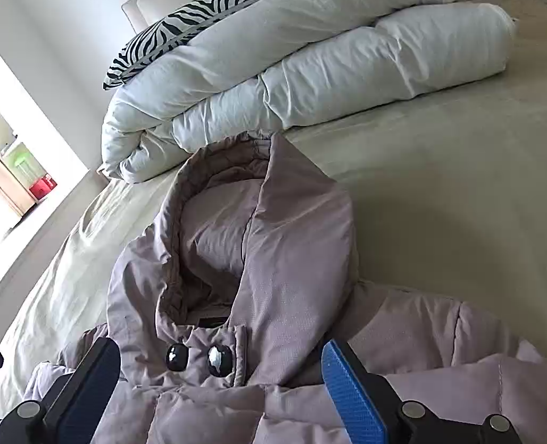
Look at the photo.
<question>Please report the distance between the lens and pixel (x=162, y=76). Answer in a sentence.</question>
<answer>From the viewpoint of this photo, pixel (x=162, y=76) is 0.62 metres away.</answer>
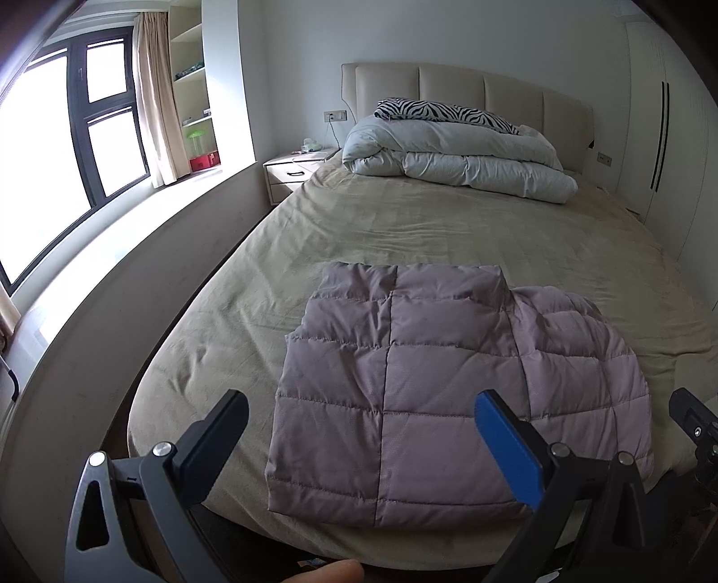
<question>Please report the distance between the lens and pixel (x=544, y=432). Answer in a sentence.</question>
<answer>From the viewpoint of this photo, pixel (x=544, y=432) is 0.21 metres away.</answer>
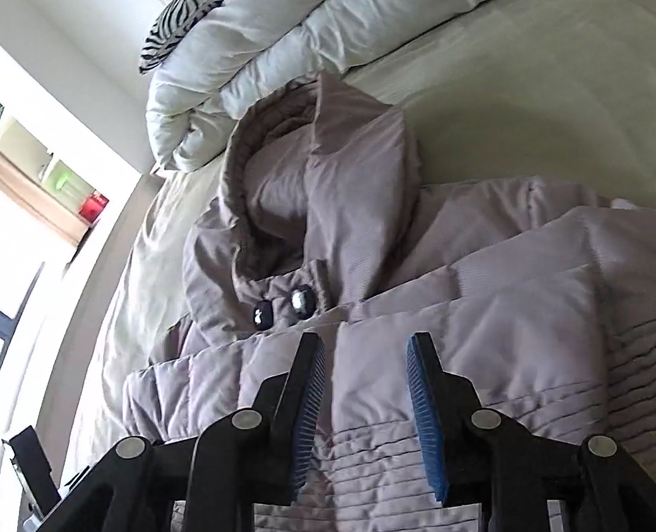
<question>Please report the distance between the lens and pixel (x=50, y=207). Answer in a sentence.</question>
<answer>From the viewpoint of this photo, pixel (x=50, y=207) is 1.82 metres away.</answer>
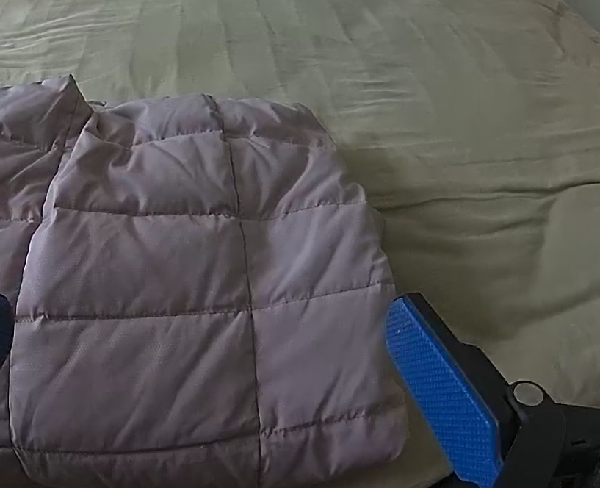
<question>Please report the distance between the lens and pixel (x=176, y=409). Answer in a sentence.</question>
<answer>From the viewpoint of this photo, pixel (x=176, y=409) is 0.26 metres away.</answer>
